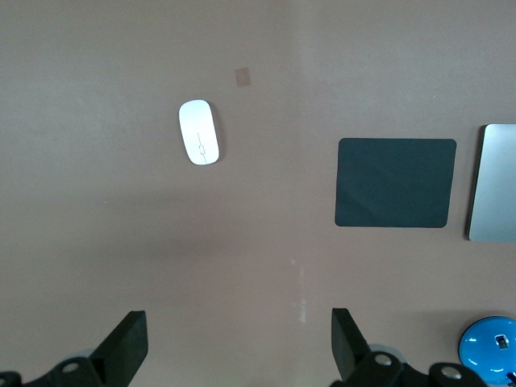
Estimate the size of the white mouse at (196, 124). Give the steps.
Physical size ≈ 11.1 cm
Endpoints: (192, 101), (204, 163)
Apparent size = √((204 − 192)² + (163 − 101)²) = 63 px
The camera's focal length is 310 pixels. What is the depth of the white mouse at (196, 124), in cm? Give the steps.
Depth = focal length × physical size ÷ apparent size = 310 × 11.1 ÷ 63 = 54.6 cm
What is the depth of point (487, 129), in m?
0.531
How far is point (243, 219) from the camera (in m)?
0.589
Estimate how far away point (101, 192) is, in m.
0.590
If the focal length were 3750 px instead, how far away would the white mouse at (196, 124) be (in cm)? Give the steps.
Depth = focal length × physical size ÷ apparent size = 3750 × 11.1 ÷ 63 = 660.7 cm
